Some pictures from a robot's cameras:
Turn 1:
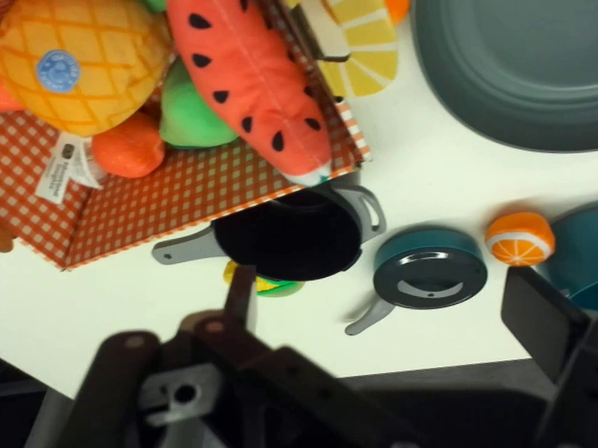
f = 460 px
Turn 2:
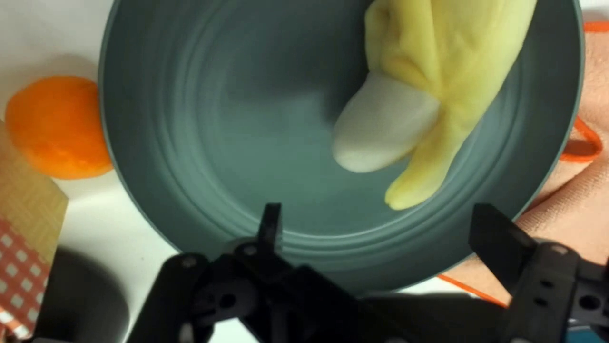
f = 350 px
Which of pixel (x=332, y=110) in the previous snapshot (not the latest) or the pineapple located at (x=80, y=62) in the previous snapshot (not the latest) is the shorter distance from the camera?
pineapple located at (x=80, y=62) in the previous snapshot (not the latest)
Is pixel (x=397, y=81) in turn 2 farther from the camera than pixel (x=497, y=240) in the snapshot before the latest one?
no
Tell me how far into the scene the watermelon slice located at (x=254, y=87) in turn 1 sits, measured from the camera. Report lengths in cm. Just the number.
24.4
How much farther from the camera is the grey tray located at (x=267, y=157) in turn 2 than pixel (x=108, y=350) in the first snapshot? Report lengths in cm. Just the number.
12.2
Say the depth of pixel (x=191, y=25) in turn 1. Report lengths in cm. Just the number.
22.8
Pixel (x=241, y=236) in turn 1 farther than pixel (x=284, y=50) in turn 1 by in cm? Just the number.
14.5
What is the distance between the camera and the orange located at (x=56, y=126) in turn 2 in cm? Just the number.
16.8
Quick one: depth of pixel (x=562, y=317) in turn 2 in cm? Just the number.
8.0
